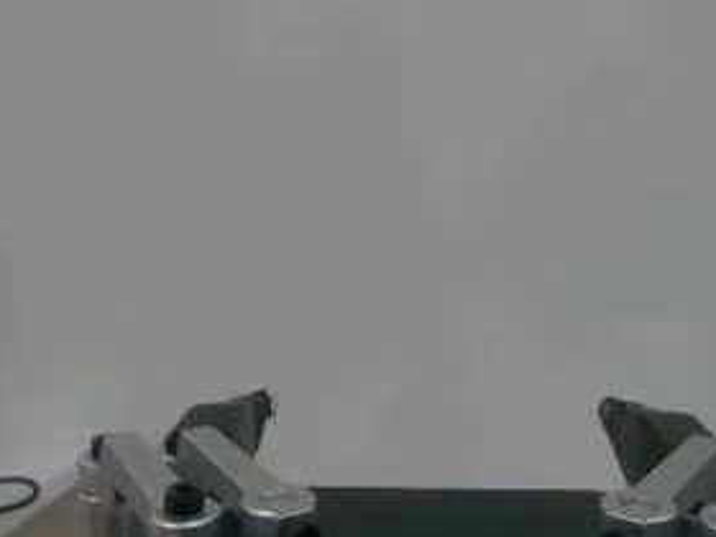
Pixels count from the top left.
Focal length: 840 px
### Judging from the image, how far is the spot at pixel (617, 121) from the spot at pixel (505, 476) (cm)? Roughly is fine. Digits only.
31

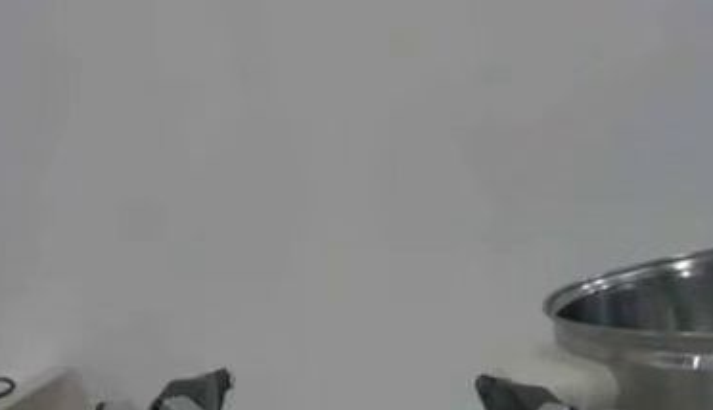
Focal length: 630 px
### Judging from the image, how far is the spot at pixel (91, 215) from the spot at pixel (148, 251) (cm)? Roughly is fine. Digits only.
8

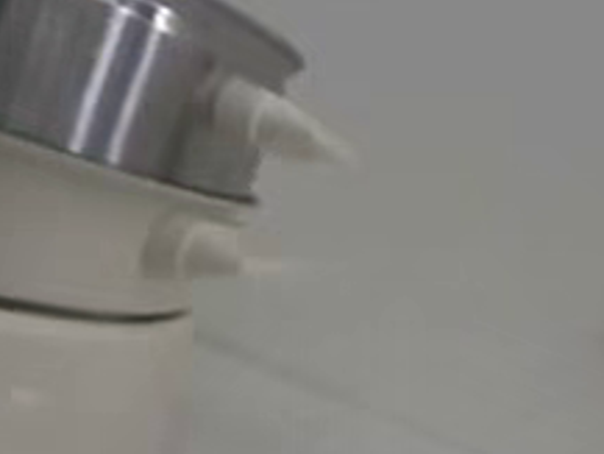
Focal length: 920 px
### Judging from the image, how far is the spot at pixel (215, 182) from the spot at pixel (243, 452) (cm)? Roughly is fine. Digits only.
21

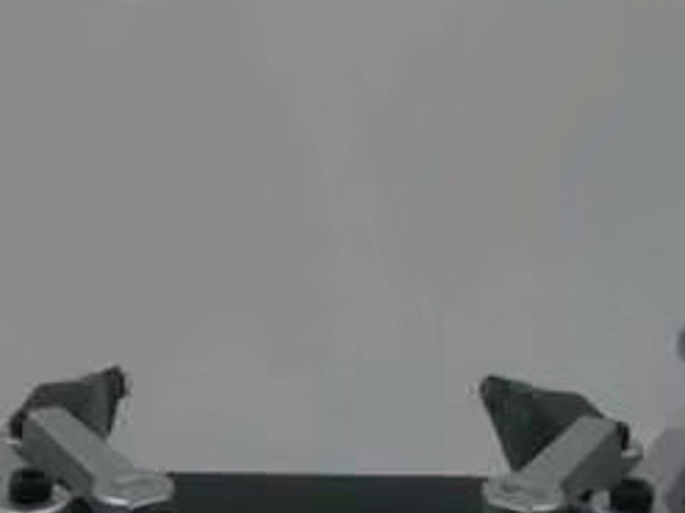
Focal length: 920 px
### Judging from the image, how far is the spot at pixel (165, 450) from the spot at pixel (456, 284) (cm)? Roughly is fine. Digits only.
26

